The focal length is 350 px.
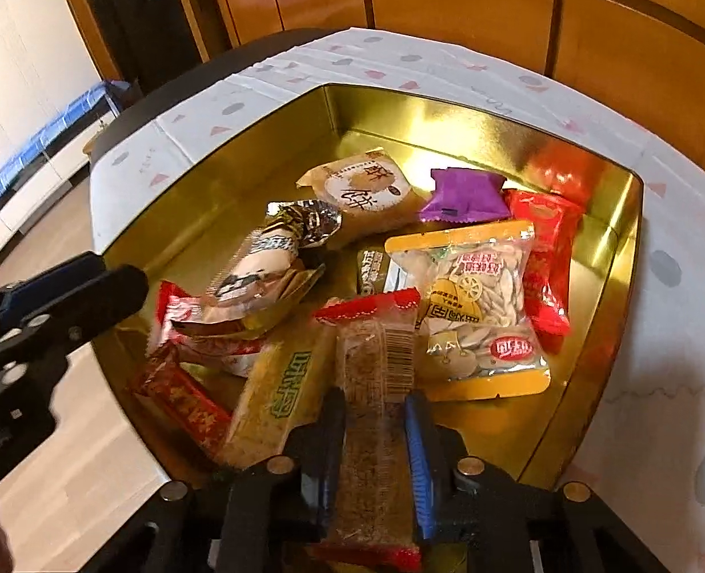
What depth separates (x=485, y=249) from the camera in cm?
16.5

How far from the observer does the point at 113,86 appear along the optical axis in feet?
4.93

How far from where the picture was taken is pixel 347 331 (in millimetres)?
140

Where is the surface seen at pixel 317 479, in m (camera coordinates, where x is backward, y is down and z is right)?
(-0.071, 0.043, -0.008)

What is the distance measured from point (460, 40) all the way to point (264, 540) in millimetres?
622

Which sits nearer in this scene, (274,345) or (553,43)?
(274,345)

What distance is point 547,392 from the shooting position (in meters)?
0.15

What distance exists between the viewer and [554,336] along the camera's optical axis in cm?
16.5

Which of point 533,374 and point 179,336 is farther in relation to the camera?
point 179,336

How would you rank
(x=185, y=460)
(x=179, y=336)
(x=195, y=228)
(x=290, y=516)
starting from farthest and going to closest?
(x=195, y=228), (x=179, y=336), (x=185, y=460), (x=290, y=516)

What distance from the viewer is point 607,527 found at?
0.04 m

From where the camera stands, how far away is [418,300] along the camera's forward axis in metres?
0.15

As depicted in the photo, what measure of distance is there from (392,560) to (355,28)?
2.493ft

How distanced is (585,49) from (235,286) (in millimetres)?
478

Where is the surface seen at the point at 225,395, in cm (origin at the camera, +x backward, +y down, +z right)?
(-17.6, 5.8, -6.9)

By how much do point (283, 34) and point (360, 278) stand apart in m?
0.73

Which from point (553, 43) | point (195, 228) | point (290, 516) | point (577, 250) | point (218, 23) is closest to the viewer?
point (290, 516)

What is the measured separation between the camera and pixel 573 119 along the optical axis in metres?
0.28

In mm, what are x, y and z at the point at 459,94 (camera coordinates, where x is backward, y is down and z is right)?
(-328, -210, 112)

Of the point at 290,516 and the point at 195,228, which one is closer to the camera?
the point at 290,516

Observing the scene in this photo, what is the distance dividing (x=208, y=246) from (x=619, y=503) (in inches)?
12.21

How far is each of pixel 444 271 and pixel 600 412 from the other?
112 mm

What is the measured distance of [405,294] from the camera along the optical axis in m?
0.15
